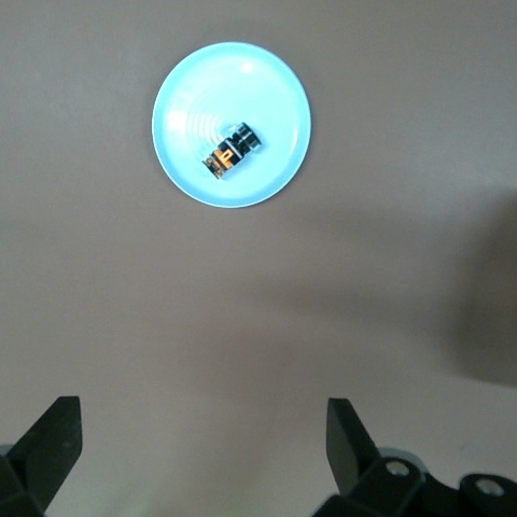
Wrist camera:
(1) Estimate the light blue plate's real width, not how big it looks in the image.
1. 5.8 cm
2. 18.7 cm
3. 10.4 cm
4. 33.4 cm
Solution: 2. 18.7 cm
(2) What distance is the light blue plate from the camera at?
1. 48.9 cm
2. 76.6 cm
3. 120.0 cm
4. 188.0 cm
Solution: 1. 48.9 cm
